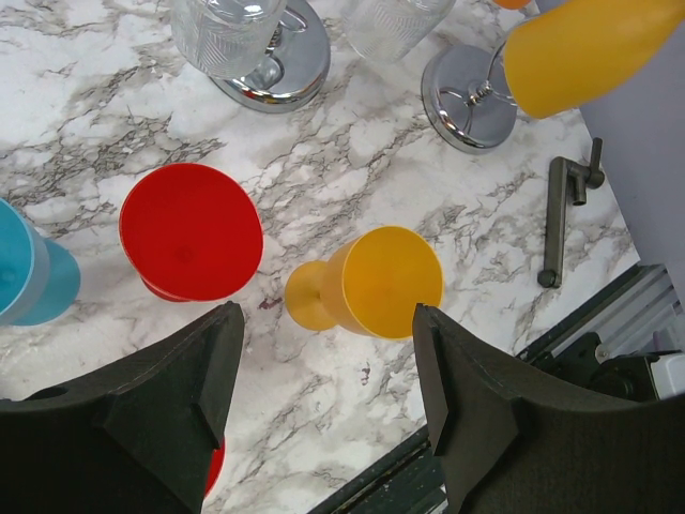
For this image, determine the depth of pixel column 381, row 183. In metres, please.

0.50m.

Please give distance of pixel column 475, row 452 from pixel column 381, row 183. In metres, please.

0.44m.

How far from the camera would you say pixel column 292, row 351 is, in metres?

0.44m.

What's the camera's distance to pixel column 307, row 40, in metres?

0.46m.

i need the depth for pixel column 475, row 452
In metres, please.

0.08m.

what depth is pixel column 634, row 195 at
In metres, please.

0.68m.

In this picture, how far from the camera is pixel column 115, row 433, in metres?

0.07m.

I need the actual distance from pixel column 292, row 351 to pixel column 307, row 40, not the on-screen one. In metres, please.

0.34m.

